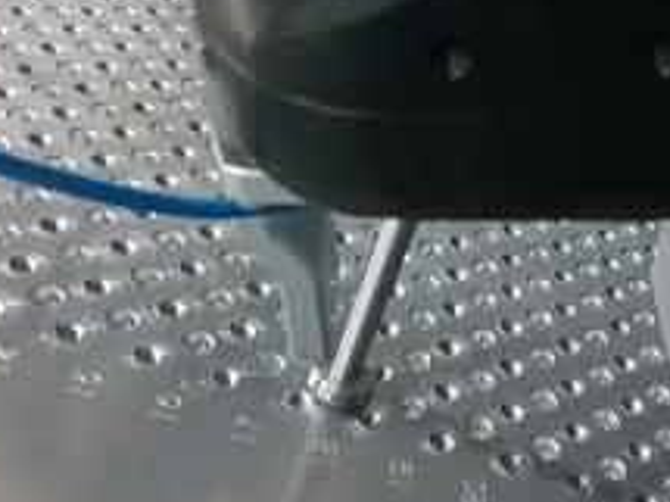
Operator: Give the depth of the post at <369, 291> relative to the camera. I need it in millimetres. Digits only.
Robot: 235
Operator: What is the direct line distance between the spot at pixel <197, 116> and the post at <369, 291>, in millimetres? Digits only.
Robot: 145
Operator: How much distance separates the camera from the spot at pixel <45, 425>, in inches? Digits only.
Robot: 8.7
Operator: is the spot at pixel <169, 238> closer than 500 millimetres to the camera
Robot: Yes
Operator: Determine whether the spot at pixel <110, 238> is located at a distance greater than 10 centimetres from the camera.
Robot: Yes
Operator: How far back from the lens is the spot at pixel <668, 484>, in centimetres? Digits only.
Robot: 26.2
